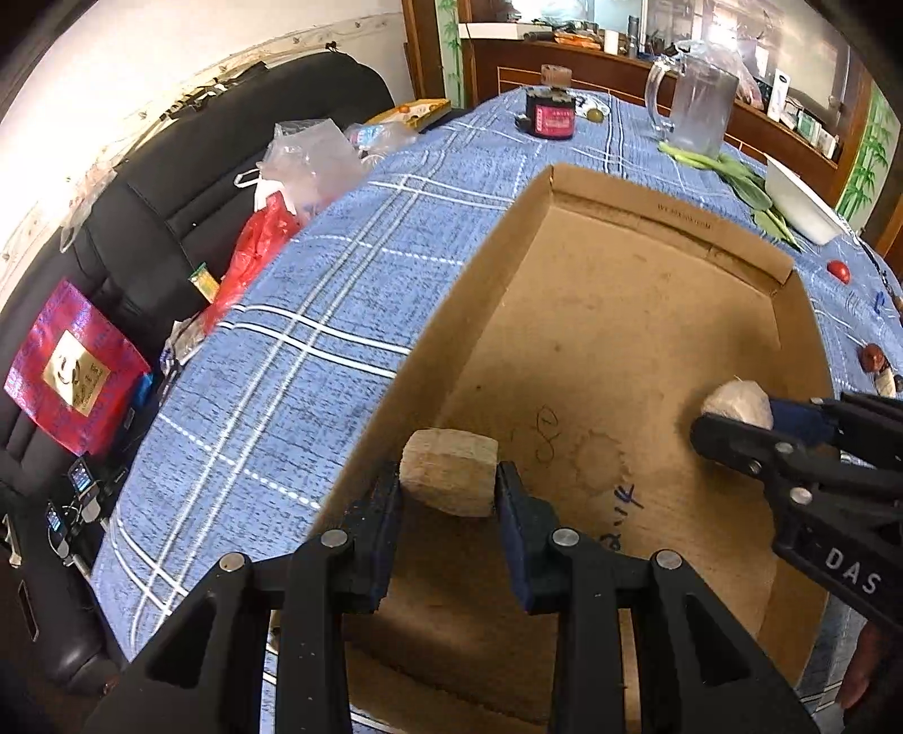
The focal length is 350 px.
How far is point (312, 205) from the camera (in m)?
0.585
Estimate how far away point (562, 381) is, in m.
0.154
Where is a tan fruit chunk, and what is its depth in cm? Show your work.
Position in the image: (450, 471)
Edge pixels: (399, 467), (495, 477)
Apparent size = √((495 - 399)² + (477 - 467)²) = 97 px
Actual size ≈ 3.0 cm
Distance = focal length × actual size / apparent size = 350 × 3.0 / 97 = 10.8 cm
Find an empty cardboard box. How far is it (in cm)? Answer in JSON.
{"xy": [502, 242], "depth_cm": 17.0}
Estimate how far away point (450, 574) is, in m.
0.117
